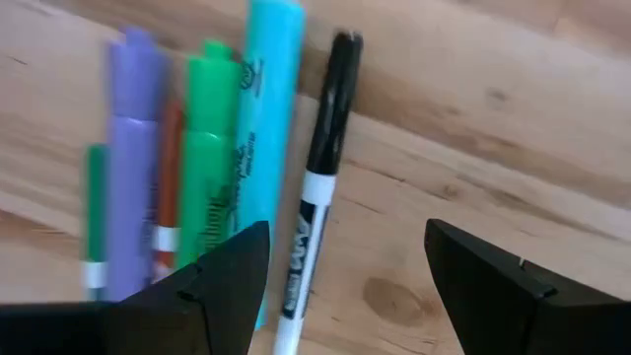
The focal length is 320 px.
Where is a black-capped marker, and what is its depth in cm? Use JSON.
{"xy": [315, 222], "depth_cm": 11.7}
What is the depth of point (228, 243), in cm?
8.7
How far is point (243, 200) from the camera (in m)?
0.112
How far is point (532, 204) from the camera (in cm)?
11.7
